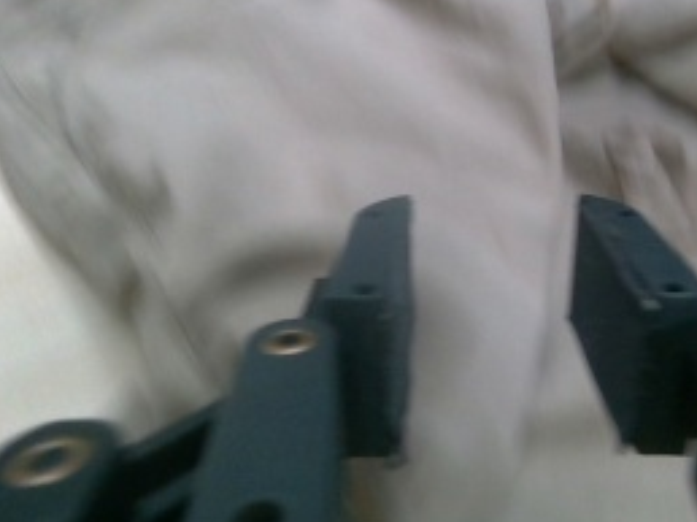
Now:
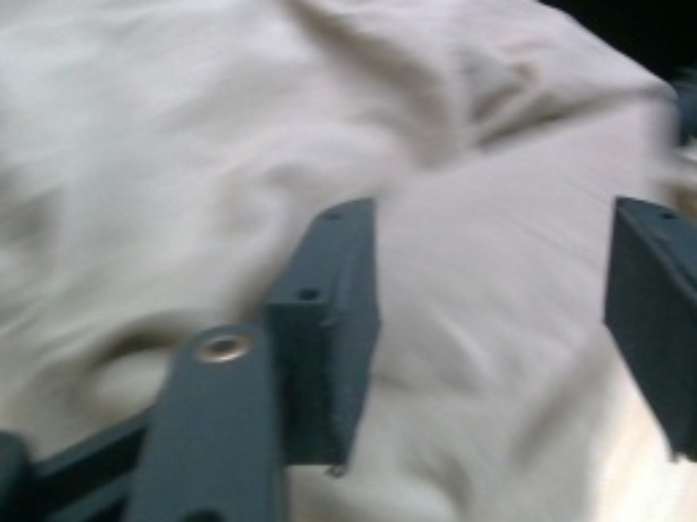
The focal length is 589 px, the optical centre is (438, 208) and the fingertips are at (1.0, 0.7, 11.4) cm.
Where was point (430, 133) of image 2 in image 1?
[512, 86]
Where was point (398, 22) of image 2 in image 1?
out of view
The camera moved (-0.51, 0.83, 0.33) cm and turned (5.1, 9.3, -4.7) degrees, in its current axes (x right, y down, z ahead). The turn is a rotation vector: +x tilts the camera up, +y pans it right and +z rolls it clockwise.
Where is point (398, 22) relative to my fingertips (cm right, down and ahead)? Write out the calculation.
Match in image 1: out of view, so can't triangulate
Estimated depth: about 32.7 cm
Right of the camera = (x - centre x) * depth / focal length = (398 - 438) * 32.7 / 589 = -2.2 cm
Down from the camera = (y - centre y) * depth / focal length = (22 - 208) * 32.7 / 589 = -10.3 cm
From the fingertips = (right, down, depth) - fingertips = (-2.2, -10.3, 32.7) - (1.0, 0.7, 11.4) = (-3.2, -11.0, 21.3) cm
Would the fingertips close on that exact spot? no
